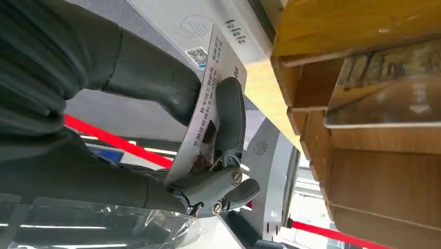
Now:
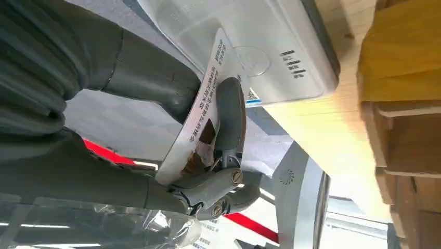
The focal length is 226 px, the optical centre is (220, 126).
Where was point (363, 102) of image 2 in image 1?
[272, 57]
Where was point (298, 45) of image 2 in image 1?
[236, 15]
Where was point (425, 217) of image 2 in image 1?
[337, 154]
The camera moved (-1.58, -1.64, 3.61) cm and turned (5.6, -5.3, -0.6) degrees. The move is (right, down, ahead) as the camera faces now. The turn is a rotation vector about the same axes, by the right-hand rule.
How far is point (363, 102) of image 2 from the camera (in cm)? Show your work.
Match in image 1: (272, 57)
Lens distortion: small
Corrected for the turn = (272, 57) rotated by (-5.6, 5.3, 0.6) degrees = (294, 80)
Shift in x = 294 - 363 = -69 px
Pixels from centre = 294 - 220 = 74 px
Depth = (focal length * move right - pixels from centre * move ahead) / shift = (226 * (-1.58) - 74 * 3.61) / (-69) = (-357.08 - 267.14) / (-69) = -624.22 / (-69) = 9.0 cm
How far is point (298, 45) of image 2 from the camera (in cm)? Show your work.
Match in image 1: (236, 15)
Lens distortion: small
Corrected for the turn = (236, 15) rotated by (-5.6, 5.3, 0.6) degrees = (257, 40)
Shift in x = 257 - 298 = -41 px
Pixels from centre = 257 - 220 = 37 px
Depth = (focal length * move right - pixels from centre * move ahead) / shift = (226 * (-1.58) - 37 * 3.61) / (-41) = (-357.08 - 133.57) / (-41) = -490.65 / (-41) = 12.0 cm
